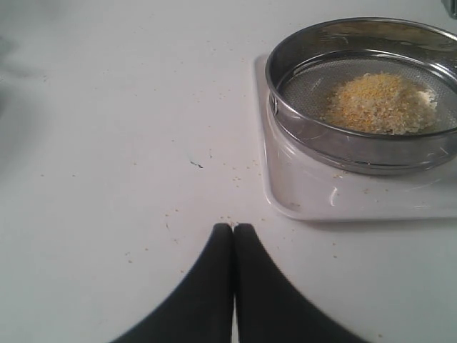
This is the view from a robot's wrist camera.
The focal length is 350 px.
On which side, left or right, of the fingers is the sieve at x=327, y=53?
right

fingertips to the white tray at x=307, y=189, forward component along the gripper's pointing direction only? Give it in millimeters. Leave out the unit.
169

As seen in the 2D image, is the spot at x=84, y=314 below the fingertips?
yes

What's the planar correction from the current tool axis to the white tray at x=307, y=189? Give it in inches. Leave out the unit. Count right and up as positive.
2.6, -2.4

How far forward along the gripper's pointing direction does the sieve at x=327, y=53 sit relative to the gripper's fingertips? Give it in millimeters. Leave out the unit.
341

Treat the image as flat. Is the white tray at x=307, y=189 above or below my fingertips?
above

